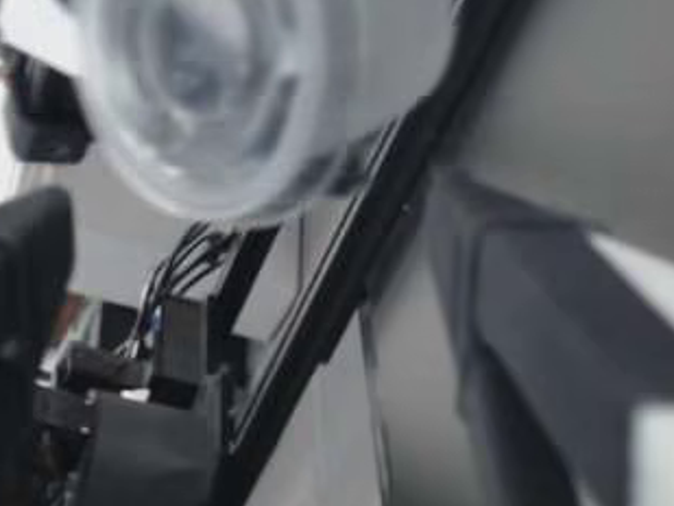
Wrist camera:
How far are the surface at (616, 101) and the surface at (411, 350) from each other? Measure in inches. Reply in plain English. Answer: The distance separating the surface at (616, 101) and the surface at (411, 350) is roughly 6.4in.
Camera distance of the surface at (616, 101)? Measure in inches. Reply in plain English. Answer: In this image, the depth of the surface at (616, 101) is roughly 18.8in.
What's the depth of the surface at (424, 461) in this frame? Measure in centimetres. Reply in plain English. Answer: The surface at (424, 461) sits 54.5cm from the camera.
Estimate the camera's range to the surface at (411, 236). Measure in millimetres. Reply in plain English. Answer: The z-distance from the camera to the surface at (411, 236) is 641mm.
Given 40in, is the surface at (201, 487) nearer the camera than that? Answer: yes
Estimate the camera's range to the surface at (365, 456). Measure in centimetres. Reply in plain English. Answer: The camera is separated from the surface at (365, 456) by 61.3cm.
